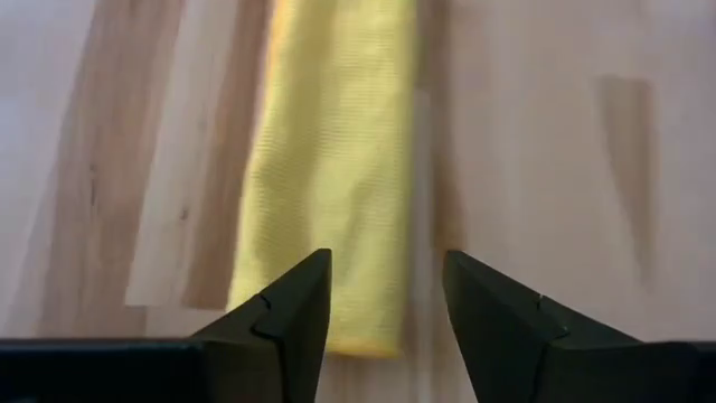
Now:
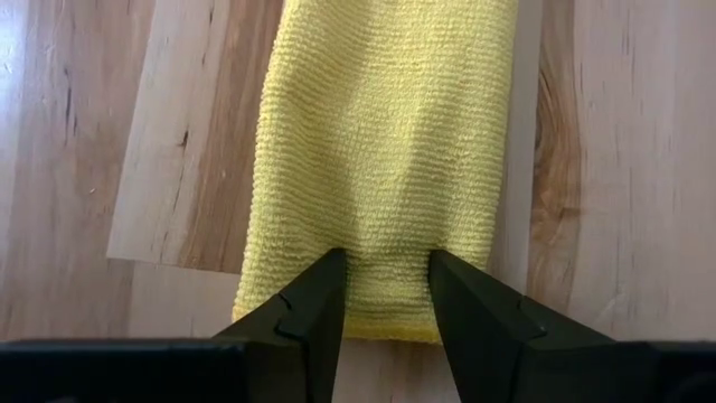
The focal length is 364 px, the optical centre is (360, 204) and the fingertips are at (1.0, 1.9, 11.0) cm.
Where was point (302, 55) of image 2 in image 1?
[273, 150]
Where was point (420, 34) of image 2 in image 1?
[353, 135]
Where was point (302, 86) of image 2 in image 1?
[274, 170]
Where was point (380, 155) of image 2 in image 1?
[328, 217]
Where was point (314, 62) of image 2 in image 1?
[282, 154]
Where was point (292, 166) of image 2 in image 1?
[267, 226]
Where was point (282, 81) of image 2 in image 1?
[259, 167]
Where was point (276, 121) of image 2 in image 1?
[255, 195]
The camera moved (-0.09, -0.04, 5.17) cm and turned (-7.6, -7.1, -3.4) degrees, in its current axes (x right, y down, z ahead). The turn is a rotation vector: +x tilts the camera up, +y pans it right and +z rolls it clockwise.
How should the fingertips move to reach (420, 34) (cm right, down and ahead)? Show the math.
Same point in image 1: (353, 135)
Lens distortion: small
With the camera's turn undone = (353, 135) rotated by (7.6, 7.1, 3.4) degrees = (405, 84)
Disparity in y = 84 - 34 = 50 px
Pixels from centre = 84 - 204 = -120 px
Depth = (focal length * move down - pixels from centre * move ahead) / disparity = (364 * (-0.04) - (-120) * 5.17) / 50 = (-14.56 - (-620.4)) / 50 = 605.84 / 50 = 12.1 cm
Right of the camera = (x - centre x) * depth / focal length = (420 - 360) * 12.1 / 364 = 2.0 cm
Down from the camera = (y - centre y) * depth / focal length = (34 - 204) * 12.1 / 364 = -5.7 cm
Offset = (right, down, depth) - fingertips = (2.0, -5.7, 12.1) - (1.0, 1.9, 11.0) = (1.0, -7.6, 1.1) cm
Between the fingers? no
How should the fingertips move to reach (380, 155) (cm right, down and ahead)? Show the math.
Same point in image 1: (328, 217)
Lens distortion: small, but the shift is too small to rely on once the turn is undone
Depth by eye: about 10.9 cm
Right of the camera = (x - centre x) * depth / focal length = (380 - 360) * 10.9 / 364 = 0.6 cm
Down from the camera = (y - centre y) * depth / focal length = (155 - 204) * 10.9 / 364 = -1.5 cm
Offset = (right, down, depth) - fingertips = (0.6, -1.5, 10.9) - (1.0, 1.9, 11.0) = (-0.4, -3.4, -0.1) cm
Between the fingers? no
